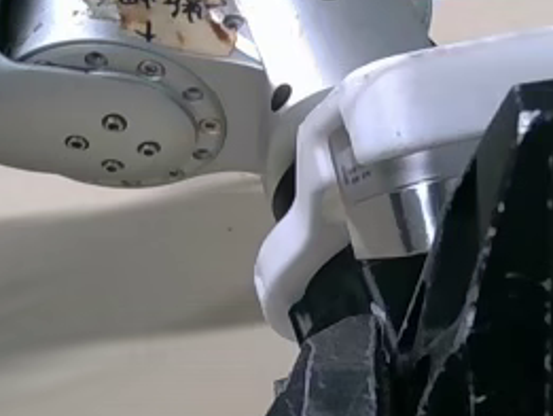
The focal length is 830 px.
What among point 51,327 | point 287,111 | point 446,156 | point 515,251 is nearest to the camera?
point 515,251

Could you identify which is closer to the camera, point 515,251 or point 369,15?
point 515,251

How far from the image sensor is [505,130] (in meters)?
0.064

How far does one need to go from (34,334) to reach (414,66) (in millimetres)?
168

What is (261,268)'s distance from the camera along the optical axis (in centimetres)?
17.2

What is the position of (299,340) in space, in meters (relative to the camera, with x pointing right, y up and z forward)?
(0.005, -0.027, 0.169)

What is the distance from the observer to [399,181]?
11.0 cm

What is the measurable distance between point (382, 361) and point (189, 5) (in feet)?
0.462

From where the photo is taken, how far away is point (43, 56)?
0.192 m

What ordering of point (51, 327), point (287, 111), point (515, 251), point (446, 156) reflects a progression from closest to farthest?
point (515, 251) → point (446, 156) → point (287, 111) → point (51, 327)

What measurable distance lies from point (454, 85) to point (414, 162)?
0.036 feet

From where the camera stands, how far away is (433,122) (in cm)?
10.4

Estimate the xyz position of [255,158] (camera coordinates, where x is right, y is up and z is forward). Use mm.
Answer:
(-4, 12, 210)

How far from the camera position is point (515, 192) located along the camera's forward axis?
0.204ft

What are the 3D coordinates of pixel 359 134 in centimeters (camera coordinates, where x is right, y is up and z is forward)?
(1.1, 1.0, 11.0)

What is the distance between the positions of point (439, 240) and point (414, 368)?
12 mm

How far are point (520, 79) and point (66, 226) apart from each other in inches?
7.87

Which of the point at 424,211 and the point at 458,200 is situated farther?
the point at 424,211

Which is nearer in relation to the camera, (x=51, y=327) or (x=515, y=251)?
(x=515, y=251)

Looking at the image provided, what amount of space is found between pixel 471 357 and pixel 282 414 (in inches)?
0.67

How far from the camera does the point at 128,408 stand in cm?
21.5

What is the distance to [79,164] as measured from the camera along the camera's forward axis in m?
0.209

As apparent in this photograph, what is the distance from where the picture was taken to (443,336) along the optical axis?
70mm
